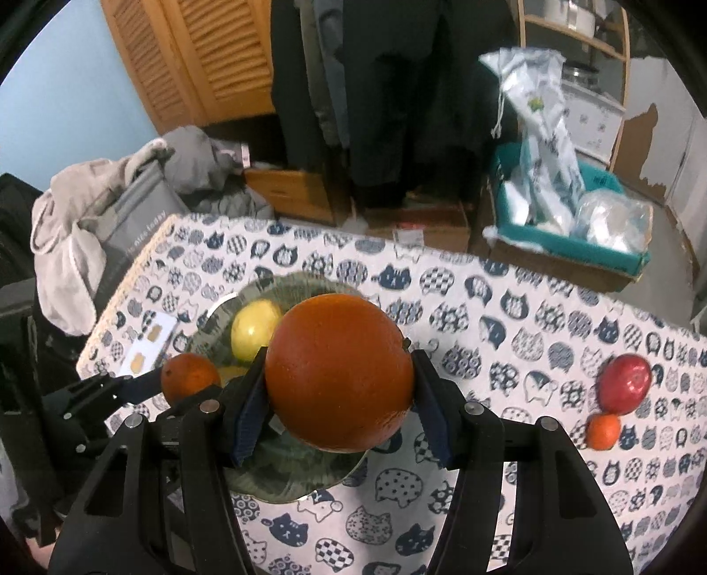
1. What's farther from the viewpoint: the teal bin @ (570, 243) or the spot at pixel (469, 235)?
the spot at pixel (469, 235)
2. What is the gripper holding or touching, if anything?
A large, round orange fruit
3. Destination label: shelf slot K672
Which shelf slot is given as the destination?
The destination is shelf slot K672.
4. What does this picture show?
A robot's view of a table with a cat-patterned cloth, where black gripper fingers surround a round orange fruit above a green plate, with more fruit nearby and household items in the background.
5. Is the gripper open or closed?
The gripper is partly open, with its fingers apart around an object.
